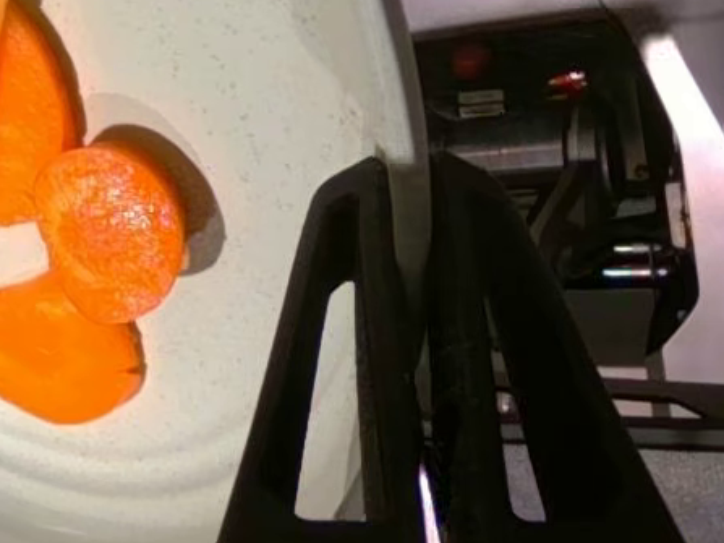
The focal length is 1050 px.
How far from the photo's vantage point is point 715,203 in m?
0.871

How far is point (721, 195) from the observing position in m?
0.866

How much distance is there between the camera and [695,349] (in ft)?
3.012

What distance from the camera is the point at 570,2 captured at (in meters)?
0.833

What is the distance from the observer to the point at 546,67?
2.859 ft
